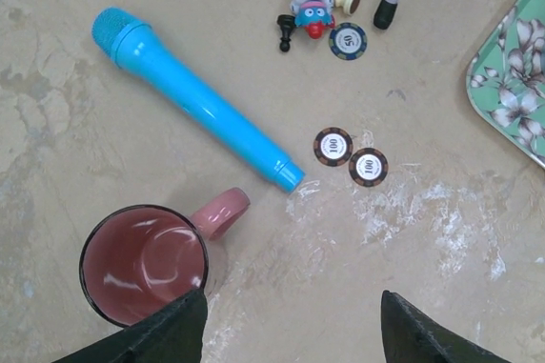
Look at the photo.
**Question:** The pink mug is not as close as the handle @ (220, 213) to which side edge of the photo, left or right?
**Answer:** right

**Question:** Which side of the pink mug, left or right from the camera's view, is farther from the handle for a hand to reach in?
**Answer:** left

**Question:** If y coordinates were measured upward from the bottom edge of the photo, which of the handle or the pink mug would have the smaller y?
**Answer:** the pink mug

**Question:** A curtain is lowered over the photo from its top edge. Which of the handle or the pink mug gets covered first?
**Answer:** the handle

